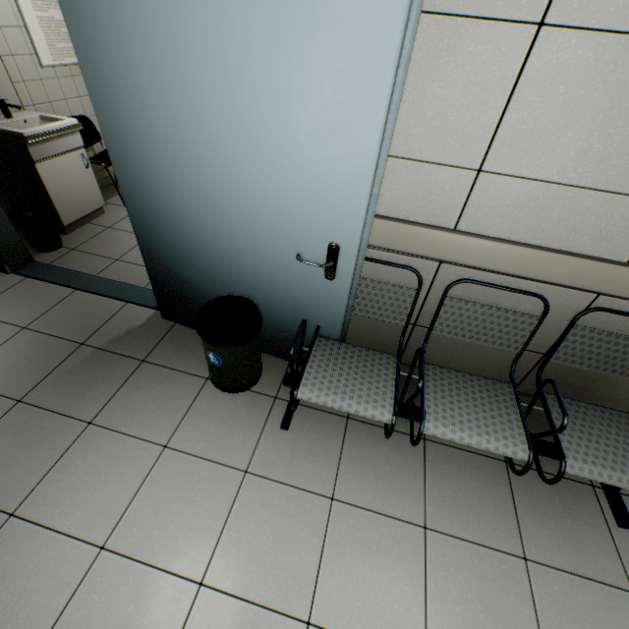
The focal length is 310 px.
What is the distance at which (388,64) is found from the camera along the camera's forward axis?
1.08 m

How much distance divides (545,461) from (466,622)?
107 centimetres

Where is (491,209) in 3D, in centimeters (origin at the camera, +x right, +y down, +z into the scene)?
(85, -50, 151)

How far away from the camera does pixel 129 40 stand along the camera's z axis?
1.31 m

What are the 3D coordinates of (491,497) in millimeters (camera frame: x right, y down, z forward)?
(1009, 1043, 1789)

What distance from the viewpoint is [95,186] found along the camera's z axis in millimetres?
3504

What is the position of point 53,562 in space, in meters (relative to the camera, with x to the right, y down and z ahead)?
(-1.18, 1.12, 1.42)

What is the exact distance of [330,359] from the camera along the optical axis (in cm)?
183

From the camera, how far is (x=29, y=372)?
2.11 metres

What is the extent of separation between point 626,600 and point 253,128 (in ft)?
9.19

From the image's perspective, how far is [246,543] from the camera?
1.53 meters

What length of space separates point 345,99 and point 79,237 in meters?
3.39

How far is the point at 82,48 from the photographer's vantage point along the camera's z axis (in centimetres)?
140

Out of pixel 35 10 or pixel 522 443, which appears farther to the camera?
pixel 35 10

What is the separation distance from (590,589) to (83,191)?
4998 mm

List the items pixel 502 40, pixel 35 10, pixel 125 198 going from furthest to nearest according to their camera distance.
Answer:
pixel 35 10, pixel 125 198, pixel 502 40

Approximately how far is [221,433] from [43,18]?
4428 millimetres

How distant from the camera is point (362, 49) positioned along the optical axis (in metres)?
1.08

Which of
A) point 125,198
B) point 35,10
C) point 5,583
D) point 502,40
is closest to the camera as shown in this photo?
point 502,40

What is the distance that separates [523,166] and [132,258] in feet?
10.7

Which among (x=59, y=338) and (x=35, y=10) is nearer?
(x=59, y=338)

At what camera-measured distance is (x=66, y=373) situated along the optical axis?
2127mm

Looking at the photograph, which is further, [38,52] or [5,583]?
[38,52]
